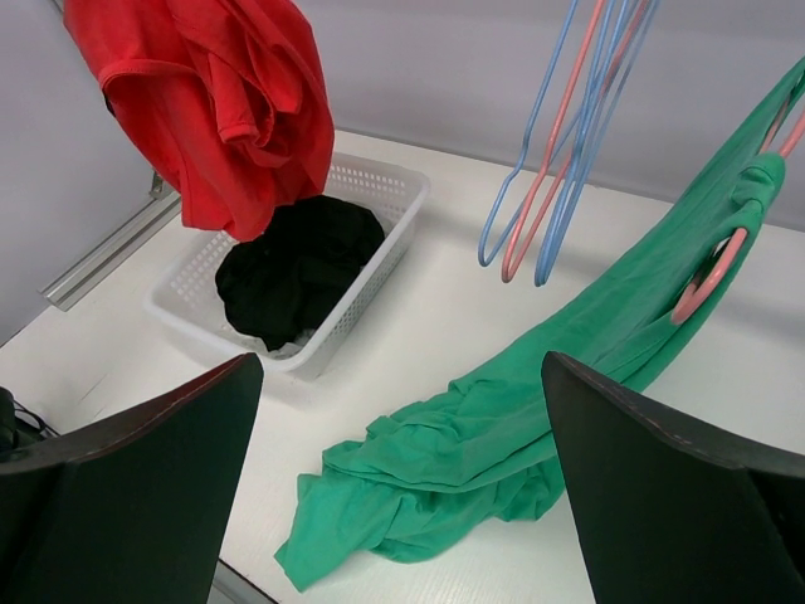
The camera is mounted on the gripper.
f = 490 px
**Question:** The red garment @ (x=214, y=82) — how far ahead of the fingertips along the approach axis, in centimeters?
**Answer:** About 29.8 centimeters, forward only.

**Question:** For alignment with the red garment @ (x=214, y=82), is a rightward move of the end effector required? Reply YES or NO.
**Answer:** NO

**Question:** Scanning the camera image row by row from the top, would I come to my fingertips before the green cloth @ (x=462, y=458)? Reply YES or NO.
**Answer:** YES.

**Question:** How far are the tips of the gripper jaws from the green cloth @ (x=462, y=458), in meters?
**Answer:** About 0.278 meters.

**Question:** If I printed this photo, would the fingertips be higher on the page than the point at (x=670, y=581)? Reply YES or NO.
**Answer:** YES.

